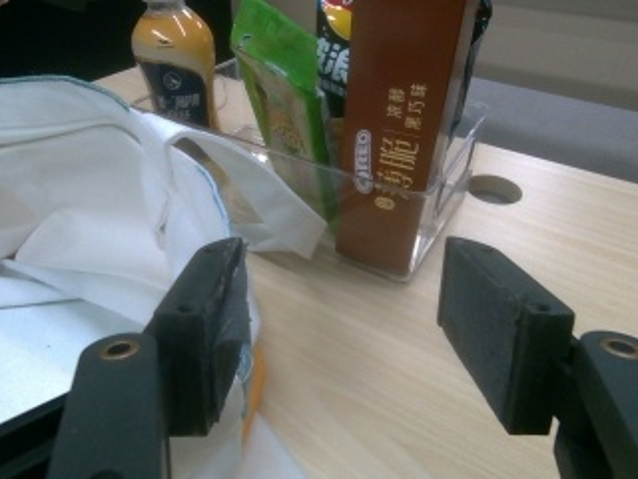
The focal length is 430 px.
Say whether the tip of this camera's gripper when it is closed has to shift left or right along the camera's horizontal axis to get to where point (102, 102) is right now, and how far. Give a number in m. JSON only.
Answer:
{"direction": "left", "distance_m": 0.107}

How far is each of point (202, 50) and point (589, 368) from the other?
12.76 inches

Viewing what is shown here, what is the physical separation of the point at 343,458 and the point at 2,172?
0.921 feet

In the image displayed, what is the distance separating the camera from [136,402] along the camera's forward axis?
56mm

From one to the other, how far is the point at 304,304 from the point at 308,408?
0.245 feet

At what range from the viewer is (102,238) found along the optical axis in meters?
0.309

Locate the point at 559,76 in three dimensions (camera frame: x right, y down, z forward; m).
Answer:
(0.736, -0.498, 1.346)

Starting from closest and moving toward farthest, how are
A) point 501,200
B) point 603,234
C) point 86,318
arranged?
point 86,318 < point 603,234 < point 501,200

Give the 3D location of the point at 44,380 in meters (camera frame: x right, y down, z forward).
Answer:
(-0.155, 0.080, 0.239)

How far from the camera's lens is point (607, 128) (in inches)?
75.08

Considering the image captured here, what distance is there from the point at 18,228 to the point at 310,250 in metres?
0.220

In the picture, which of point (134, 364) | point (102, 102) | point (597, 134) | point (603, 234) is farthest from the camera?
point (597, 134)

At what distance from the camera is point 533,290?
78mm

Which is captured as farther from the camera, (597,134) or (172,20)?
(597,134)

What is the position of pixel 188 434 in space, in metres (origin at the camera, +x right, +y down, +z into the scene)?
(-0.023, 0.034, 0.075)

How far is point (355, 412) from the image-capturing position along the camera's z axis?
0.233 m

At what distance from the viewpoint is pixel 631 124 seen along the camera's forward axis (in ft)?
6.357

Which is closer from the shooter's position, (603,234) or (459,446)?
(459,446)

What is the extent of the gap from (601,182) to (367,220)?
0.879 feet

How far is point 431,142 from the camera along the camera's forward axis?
0.777ft

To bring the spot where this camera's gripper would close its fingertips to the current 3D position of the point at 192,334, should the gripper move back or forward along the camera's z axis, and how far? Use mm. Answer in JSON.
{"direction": "back", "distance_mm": 43}

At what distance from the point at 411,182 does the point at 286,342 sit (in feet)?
0.402

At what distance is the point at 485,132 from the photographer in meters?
1.871

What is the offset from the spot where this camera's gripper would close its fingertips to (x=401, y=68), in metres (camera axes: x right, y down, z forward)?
(0.037, -0.093, 0.107)

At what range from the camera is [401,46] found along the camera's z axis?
0.213 m

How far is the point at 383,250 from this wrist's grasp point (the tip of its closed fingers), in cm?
18.8

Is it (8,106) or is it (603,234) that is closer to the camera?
(8,106)
